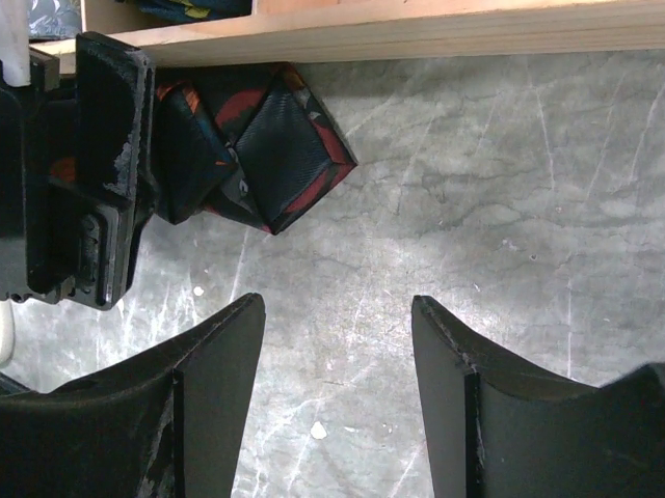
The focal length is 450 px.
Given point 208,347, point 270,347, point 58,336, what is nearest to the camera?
point 208,347

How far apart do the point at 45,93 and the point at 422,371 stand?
13.6 cm

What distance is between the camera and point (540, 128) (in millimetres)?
152

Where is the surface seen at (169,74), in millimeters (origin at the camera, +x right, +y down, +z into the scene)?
(-87, -94, 246)

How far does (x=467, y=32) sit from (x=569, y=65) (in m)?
0.041

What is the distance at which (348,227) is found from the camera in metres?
0.203

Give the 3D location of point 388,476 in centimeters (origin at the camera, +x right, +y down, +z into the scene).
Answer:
(2.6, 10.7, 21.0)

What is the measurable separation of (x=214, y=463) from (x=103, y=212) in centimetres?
10.2

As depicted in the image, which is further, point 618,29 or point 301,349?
point 301,349

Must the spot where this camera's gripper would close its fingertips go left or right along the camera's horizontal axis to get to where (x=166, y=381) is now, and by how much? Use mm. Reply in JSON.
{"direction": "left", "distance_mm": 30}

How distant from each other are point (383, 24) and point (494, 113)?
0.055m

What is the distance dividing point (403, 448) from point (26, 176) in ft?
0.591

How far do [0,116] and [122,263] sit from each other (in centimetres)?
6.4

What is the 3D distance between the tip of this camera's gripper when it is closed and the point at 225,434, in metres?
0.055

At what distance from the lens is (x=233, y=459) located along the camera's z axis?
0.115 meters

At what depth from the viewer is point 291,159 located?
0.688 feet

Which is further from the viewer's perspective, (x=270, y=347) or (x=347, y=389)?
(x=270, y=347)

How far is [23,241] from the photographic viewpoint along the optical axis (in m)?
0.151

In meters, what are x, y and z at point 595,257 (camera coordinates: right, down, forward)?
(0.089, 0.003, 0.148)

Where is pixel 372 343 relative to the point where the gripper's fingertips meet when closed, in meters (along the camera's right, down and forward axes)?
(0.017, 0.025, 0.056)

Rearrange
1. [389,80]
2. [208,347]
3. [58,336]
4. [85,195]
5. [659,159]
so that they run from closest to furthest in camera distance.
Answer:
1. [208,347]
2. [659,159]
3. [85,195]
4. [389,80]
5. [58,336]

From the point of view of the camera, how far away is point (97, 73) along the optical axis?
143 millimetres

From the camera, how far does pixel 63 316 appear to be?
0.375m

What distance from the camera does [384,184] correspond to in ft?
0.622

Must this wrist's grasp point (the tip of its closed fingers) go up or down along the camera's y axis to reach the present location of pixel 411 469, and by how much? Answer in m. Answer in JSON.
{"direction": "down", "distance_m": 0.082}

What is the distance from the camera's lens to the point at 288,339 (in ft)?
0.770

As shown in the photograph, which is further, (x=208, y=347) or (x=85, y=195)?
(x=85, y=195)
